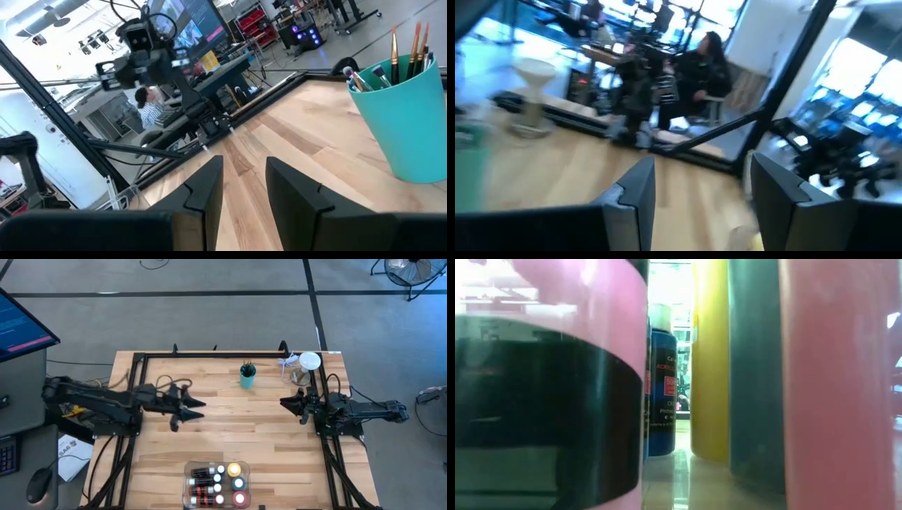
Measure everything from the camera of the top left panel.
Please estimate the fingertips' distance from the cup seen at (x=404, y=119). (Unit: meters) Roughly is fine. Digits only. 0.21
